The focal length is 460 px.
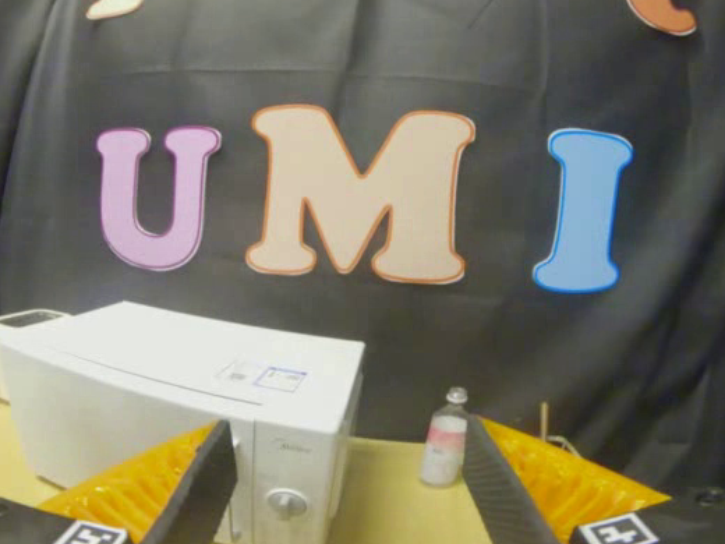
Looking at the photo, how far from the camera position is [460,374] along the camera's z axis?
73.0 centimetres

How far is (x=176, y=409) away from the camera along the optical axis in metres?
0.38

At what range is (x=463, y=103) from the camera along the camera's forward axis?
0.65 metres

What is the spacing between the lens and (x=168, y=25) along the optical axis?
678mm

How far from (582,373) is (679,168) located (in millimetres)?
446

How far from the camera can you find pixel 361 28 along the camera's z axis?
0.65 m

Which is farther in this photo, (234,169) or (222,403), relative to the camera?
(234,169)

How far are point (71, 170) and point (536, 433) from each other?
1.06m

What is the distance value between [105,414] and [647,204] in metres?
0.85

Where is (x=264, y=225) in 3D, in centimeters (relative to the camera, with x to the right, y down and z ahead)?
(-16.3, -8.7, 72.5)

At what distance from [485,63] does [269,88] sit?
0.37 metres

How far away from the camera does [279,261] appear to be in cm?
73.1

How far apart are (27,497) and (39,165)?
2.348 feet

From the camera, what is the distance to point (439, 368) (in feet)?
2.40

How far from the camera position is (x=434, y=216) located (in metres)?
0.69

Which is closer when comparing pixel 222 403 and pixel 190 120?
pixel 222 403

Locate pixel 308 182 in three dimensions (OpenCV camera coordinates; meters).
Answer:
(-0.086, -0.164, 0.703)

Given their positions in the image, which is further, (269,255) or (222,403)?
(269,255)

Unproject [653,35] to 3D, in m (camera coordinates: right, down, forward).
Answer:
(0.542, -0.475, 0.576)

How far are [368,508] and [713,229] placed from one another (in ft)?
2.56

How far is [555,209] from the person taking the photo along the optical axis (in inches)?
26.32
